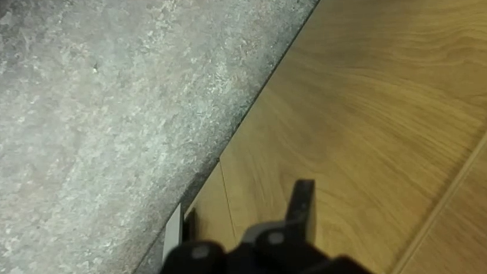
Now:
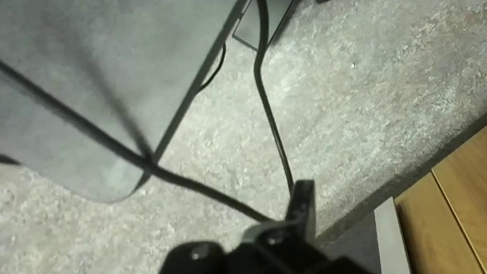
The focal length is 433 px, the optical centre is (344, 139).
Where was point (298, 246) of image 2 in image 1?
on the gripper
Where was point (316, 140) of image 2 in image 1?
[86, 167]
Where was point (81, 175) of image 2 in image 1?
out of view
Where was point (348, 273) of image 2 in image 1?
on the gripper
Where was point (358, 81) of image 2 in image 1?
[109, 85]
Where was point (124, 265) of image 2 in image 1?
out of view
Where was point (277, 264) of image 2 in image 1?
on the gripper
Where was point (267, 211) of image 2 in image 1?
[59, 265]
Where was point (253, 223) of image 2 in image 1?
out of view
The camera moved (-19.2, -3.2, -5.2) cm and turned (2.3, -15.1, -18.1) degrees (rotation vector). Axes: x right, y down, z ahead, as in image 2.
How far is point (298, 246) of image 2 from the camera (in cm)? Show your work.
Match in image 1: it moves with the camera, so can't triangulate
Estimated depth ≈ 11.3 cm
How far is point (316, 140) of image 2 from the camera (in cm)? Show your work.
Match in image 1: (86, 167)
Lens distortion: small
With the camera's turn undone = (86, 167) rotated by (-2.3, 15.1, 18.1) degrees = (222, 124)
Parallax in x = 222 - 316 = -94 px
Pixels from centre = 222 - 344 = -122 px
Depth = (focal length × move right - pixels from centre × move ahead) / parallax = (433 × (-19.2) - (-122) × (-5.2)) / (-94) = (-8313.6 - 634.4) / (-94) = -8948 / (-94) = 95.2 cm
